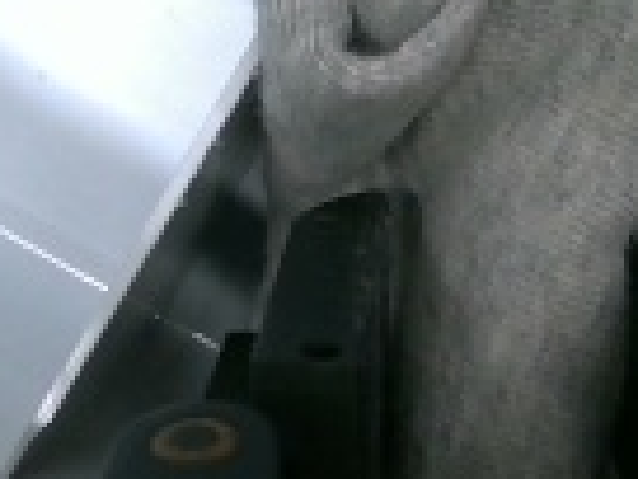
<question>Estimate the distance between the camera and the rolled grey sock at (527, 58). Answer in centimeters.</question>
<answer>8</answer>
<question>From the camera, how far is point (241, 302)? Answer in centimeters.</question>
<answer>14</answer>
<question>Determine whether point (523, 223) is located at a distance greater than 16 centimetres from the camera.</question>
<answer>No.</answer>
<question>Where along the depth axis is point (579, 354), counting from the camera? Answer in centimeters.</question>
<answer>8</answer>
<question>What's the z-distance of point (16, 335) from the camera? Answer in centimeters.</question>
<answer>12</answer>
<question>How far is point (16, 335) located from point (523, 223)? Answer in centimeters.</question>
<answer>7</answer>
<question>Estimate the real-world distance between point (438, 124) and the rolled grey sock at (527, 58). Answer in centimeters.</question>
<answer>1</answer>
